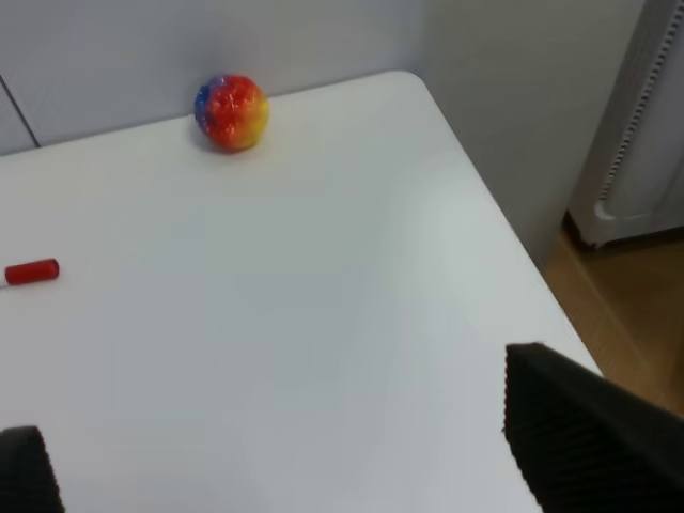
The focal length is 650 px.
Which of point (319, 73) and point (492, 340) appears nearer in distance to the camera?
point (492, 340)

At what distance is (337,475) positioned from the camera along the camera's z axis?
40.1cm

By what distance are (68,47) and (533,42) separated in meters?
0.478

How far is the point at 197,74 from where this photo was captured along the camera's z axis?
0.638 meters

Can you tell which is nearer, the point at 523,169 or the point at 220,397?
the point at 220,397

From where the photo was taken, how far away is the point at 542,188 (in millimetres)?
953

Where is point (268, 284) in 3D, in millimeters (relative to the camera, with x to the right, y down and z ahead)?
(-59, 22, 510)

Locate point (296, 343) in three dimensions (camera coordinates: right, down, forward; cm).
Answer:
(-3.5, 6.3, 47.1)

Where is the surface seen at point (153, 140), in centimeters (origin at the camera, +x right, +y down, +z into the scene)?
(-18.6, -11.3, 63.7)

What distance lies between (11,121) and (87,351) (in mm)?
277

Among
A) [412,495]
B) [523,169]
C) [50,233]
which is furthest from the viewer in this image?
[523,169]

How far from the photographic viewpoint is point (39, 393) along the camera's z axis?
17.71 inches

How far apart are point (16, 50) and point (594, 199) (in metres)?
1.063

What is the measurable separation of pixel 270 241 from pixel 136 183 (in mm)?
149

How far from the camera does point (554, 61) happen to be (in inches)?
29.82

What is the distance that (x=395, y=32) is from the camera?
666mm

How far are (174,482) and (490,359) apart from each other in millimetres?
223

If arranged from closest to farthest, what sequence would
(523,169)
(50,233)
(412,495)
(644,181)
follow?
(412,495)
(50,233)
(523,169)
(644,181)

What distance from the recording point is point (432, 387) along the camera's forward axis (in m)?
0.442

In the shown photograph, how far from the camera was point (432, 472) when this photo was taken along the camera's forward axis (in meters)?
0.400

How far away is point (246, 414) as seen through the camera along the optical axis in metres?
0.434

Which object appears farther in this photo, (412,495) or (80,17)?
(80,17)

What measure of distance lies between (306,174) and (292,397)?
0.759 feet
